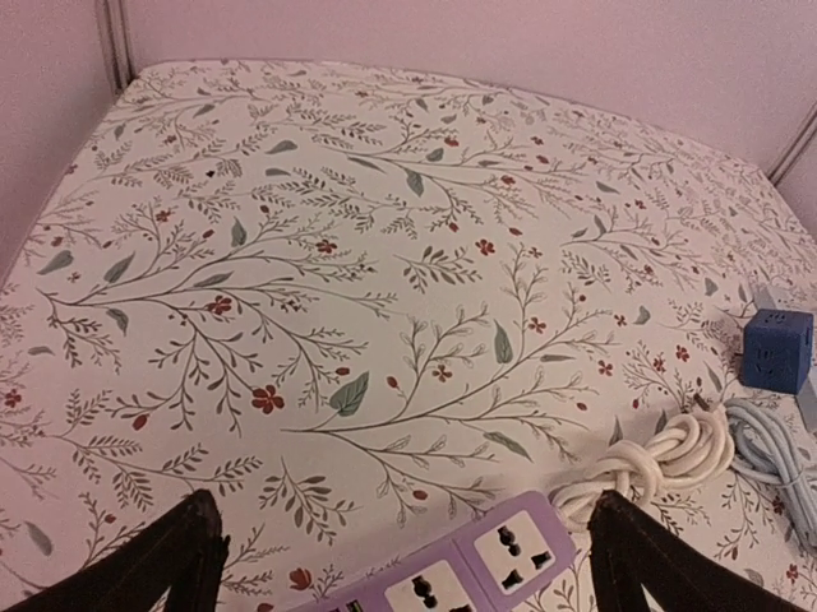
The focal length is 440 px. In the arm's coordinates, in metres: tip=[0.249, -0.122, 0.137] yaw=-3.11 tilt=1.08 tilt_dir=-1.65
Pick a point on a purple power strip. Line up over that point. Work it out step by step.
Purple power strip: pixel (506, 555)
Where the gripper would land: (355, 553)
Offset right in the image ~ 0.072 m
Offset up in the image ~ -0.004 m
Image right, in the arm's axes = (cos(yaw), sin(yaw)) = (cos(-3.11), sin(-3.11)) = (-1.000, -0.032)
Image up, in the arm's axes = (-sin(yaw), cos(yaw)) = (0.032, -1.000)
Move = offset right * image right + offset up * image up = 0.072 * (-1.000, -0.032) + (-0.004) * (0.032, -1.000) = (-0.072, 0.002) m
New position = tip + move = (0.249, -0.122) + (-0.072, 0.002) = (0.177, -0.120) m
Length of the move = sqrt((-0.072)**2 + 0.002**2) = 0.072 m
Lined up to begin with (within 0.02 m)? 0.072 >= 0.02, so no
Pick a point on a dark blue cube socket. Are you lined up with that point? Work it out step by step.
Dark blue cube socket: pixel (779, 341)
Where the gripper would land: (355, 553)
Offset right in the image ~ 0.337 m
Offset up in the image ~ 0.121 m
Image right, in the arm's axes = (cos(yaw), sin(yaw)) = (cos(-3.11), sin(-3.11)) = (-1.000, -0.032)
Image up, in the arm's axes = (-sin(yaw), cos(yaw)) = (0.032, -1.000)
Move = offset right * image right + offset up * image up = 0.337 * (-1.000, -0.032) + 0.121 * (0.032, -1.000) = (-0.333, -0.132) m
New position = tip + move = (0.249, -0.122) + (-0.333, -0.132) = (-0.084, -0.254) m
Length of the move = sqrt((-0.333)**2 + (-0.132)**2) = 0.358 m
Lined up (within 0.02 m)? 0.358 >= 0.02, so no
